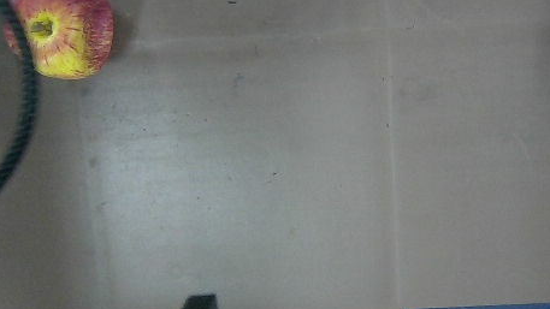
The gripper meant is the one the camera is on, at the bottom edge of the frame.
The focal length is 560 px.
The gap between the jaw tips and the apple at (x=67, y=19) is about 32.0 cm.
